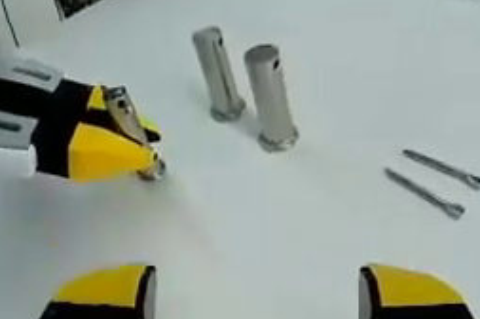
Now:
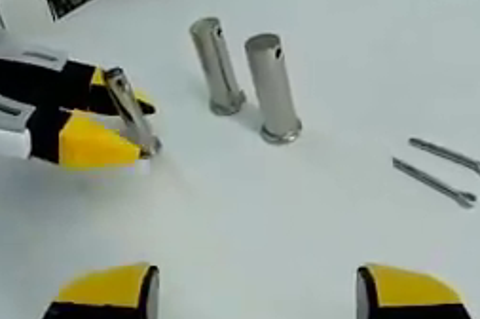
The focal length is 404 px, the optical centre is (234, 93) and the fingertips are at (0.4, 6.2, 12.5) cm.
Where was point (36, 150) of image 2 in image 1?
[43, 166]
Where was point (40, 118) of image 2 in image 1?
[45, 132]
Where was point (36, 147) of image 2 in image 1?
[42, 163]
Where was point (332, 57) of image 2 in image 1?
[332, 67]
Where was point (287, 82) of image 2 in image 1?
[284, 92]
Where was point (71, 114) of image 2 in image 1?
[77, 127]
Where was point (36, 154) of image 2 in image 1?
[43, 170]
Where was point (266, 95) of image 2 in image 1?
[264, 104]
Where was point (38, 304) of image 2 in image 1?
[39, 313]
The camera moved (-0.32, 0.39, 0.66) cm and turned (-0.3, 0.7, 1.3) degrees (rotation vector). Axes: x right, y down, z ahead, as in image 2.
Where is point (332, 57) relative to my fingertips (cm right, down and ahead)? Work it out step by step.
Same point in image 1: (332, 67)
Lens distortion: small
With the camera's turn undone = (332, 67) rotated by (0.3, -0.7, -1.3) degrees = (326, 63)
Parallax in x = 326 - 332 = -6 px, too small to triangulate
Estimated depth ≈ 30.3 cm
Right of the camera ≈ 7.6 cm
Down from the camera ≈ -2.7 cm
Offset = (right, down, depth) - fingertips = (7.6, -2.7, 30.3) - (0.4, 6.2, 12.5) = (7.2, -8.9, 17.8) cm
Between the fingers? no
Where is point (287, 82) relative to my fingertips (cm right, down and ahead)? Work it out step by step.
Same point in image 1: (284, 92)
Lens distortion: small
With the camera's turn undone = (284, 92) rotated by (0.3, -0.7, -1.3) degrees = (279, 89)
Parallax in x = 279 - 287 = -8 px, too small to triangulate
Estimated depth ≈ 22.3 cm
Right of the camera = (x - centre x) * depth / focal length = (287 - 234) * 22.3 / 404 = 2.9 cm
Down from the camera = (y - centre y) * depth / focal length = (82 - 93) * 22.3 / 404 = -0.6 cm
Offset = (right, down, depth) - fingertips = (2.9, -0.6, 22.3) - (0.4, 6.2, 12.5) = (2.5, -6.8, 9.8) cm
Between the fingers? no
